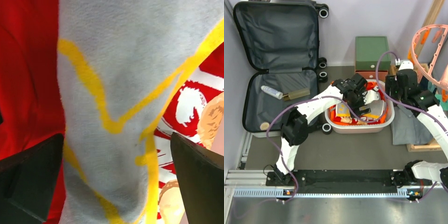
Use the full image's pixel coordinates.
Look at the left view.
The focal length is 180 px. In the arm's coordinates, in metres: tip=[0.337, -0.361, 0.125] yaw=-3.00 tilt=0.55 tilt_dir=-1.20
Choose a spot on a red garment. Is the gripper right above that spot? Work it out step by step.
Red garment: pixel (10, 70)
Spot straight below the gripper: (116, 135)
Offset right in the image ≈ -0.064 m
Offset up in the image ≈ 0.055 m
Image right, in the arm's axes = (cos(yaw), sin(yaw)) = (cos(-3.00), sin(-3.00)) = (-0.990, -0.141)
Image up, in the arm's axes = (-sin(yaw), cos(yaw)) = (0.141, -0.990)
Move = offset right · image right + offset up · image up = -0.064 · (-0.990, -0.141) + 0.055 · (0.141, -0.990) = (0.071, -0.045) m
Goal = tip + move = (0.337, -0.361) + (0.071, -0.045) = (0.408, -0.406) m
Length of the move = √(0.071² + (-0.045)²) = 0.084 m
Lined up (within 0.02 m)? 0.084 ≥ 0.02, so no
